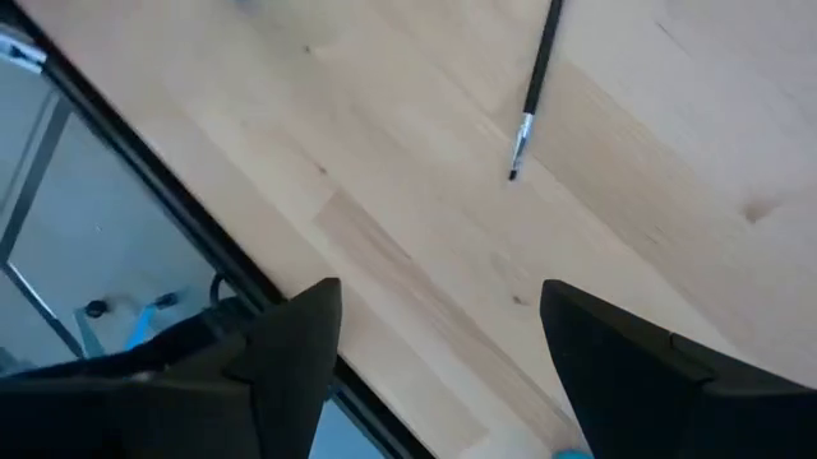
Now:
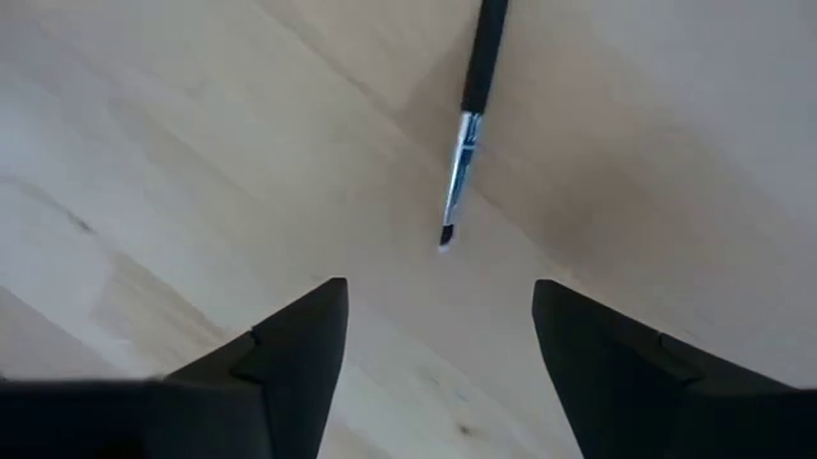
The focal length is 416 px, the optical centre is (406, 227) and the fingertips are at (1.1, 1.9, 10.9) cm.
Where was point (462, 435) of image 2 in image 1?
[515, 302]
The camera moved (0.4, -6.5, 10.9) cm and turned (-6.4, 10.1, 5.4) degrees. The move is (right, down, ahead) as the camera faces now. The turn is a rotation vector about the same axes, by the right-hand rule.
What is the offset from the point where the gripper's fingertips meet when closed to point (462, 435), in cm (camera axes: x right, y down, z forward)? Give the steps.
Match in image 1: (515, 302)
Lens distortion: small
Without the rotation = (515, 302) rotated by (6.4, -10.1, -5.4) degrees = (443, 246)
Disparity in y = 246 - 435 = -189 px
Pixels from centre = 246 - 227 = 19 px
Depth = (focal length * move down - pixels from centre * move ahead) / disparity = (416 * (-6.5) - 19 * 10.9) / (-189) = (-2704 - 207.1) / (-189) = -2911.1 / (-189) = 15.4 cm
Right of the camera = (x - centre x) * depth / focal length = (462 - 406) * 15.4 / 416 = 2.1 cm
Down from the camera = (y - centre y) * depth / focal length = (435 - 227) * 15.4 / 416 = 7.7 cm
From the fingertips = (right, down, depth) - fingertips = (2.1, 7.7, 15.4) - (1.1, 1.9, 10.9) = (1.0, 5.8, 4.5) cm
Is that point where the fingertips would close? no
